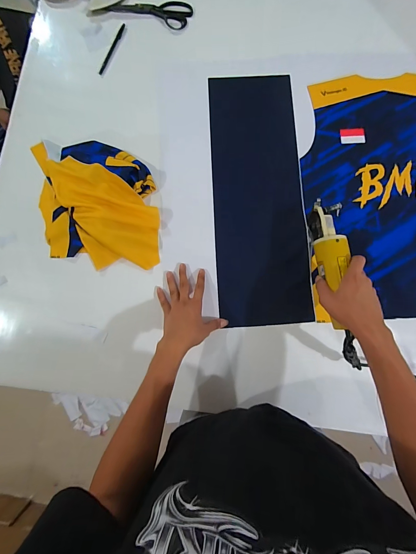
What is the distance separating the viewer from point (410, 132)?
0.614 metres

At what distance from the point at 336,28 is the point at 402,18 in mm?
169

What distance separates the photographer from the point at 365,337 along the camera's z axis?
1.402 ft

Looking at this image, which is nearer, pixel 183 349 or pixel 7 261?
pixel 183 349

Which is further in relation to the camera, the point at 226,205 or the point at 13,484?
the point at 13,484

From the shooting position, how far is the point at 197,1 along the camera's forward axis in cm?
62.9

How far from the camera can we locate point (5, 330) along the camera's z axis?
57.5 centimetres

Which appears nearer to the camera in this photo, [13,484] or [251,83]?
[251,83]

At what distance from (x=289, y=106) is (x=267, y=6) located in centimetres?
28.8

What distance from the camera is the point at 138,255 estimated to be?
1.901ft

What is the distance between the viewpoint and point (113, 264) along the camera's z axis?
583 mm

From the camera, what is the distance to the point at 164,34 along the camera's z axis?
625 millimetres

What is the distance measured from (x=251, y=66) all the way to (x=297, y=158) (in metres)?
0.263

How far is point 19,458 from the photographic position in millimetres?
1261

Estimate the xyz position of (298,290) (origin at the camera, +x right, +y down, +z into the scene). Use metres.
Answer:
(0.194, 0.026, 0.595)

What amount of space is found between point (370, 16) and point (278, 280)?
0.740 metres

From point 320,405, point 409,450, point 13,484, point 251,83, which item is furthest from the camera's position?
point 13,484

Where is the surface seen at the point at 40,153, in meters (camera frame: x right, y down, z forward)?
(-0.380, -0.282, 0.593)

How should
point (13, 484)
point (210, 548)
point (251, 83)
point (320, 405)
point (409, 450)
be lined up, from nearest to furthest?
1. point (210, 548)
2. point (409, 450)
3. point (320, 405)
4. point (251, 83)
5. point (13, 484)

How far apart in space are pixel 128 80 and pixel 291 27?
0.452 m

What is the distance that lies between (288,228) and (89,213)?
43.1 cm

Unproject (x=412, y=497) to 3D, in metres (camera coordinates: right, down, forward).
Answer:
(0.255, 0.274, 0.366)

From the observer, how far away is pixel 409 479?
0.371 m
